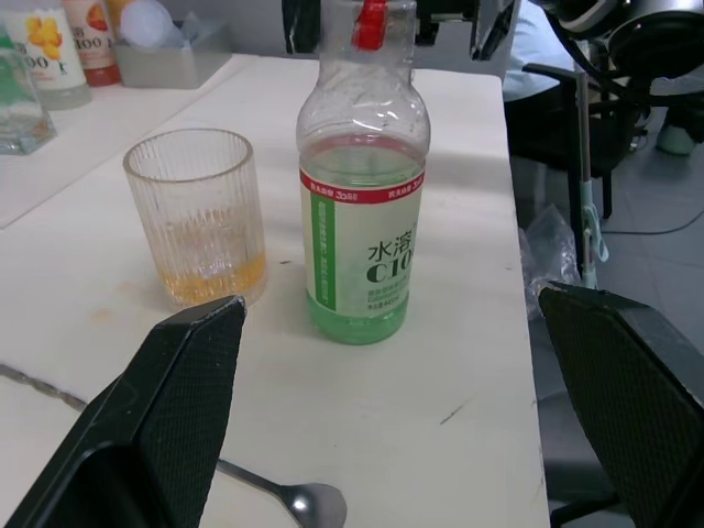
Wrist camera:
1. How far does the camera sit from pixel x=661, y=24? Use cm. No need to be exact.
Approximately 29 cm.
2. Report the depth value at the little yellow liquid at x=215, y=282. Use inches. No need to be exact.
Approximately 10 in.
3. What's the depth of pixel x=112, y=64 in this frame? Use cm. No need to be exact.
Approximately 58 cm.
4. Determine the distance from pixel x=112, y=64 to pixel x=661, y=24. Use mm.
Approximately 612 mm.
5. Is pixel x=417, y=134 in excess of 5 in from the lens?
Yes.
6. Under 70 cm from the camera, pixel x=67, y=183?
Yes.
